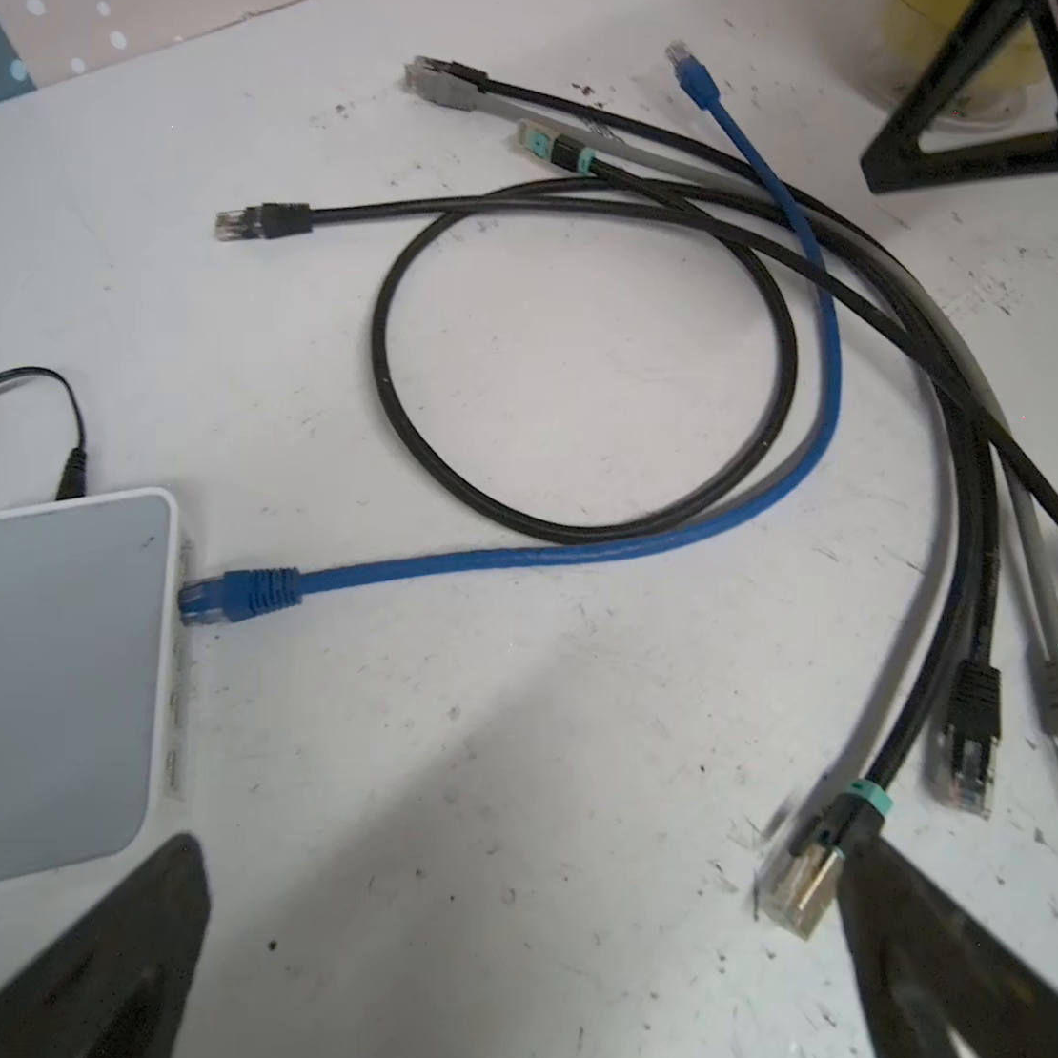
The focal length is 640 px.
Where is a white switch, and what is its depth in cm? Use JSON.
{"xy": [33, 690], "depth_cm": 17.5}
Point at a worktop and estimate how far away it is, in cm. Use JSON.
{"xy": [457, 719], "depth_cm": 19.6}
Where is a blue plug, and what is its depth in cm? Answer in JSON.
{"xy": [238, 595], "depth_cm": 19.8}
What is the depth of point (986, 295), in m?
0.301
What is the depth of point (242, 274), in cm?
29.2
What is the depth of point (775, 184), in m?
0.319
